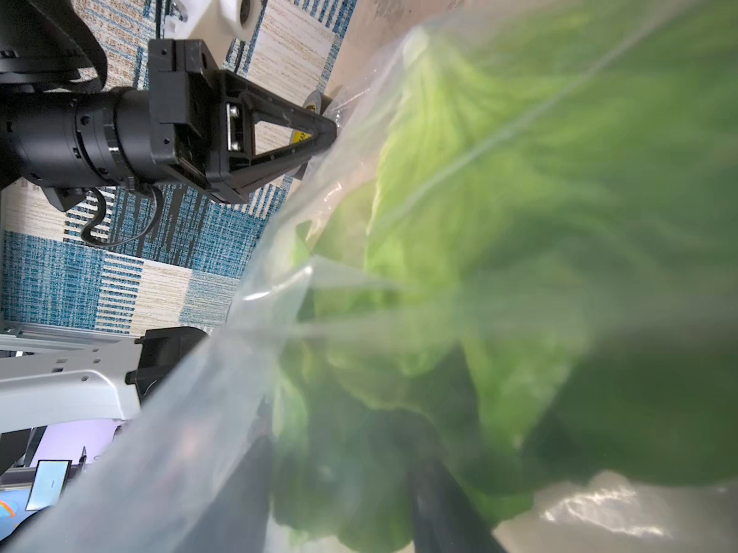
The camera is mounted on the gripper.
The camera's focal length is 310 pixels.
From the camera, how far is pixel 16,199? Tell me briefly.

The depth is 428mm.

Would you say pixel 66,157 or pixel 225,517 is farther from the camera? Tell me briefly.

It would be pixel 66,157.

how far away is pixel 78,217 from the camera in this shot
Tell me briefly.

The camera is 474mm from pixel 78,217.

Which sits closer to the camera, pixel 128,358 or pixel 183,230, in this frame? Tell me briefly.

Pixel 128,358.

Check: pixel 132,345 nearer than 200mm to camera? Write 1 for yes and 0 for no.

0

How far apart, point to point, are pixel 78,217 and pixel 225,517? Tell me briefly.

About 629mm apart.

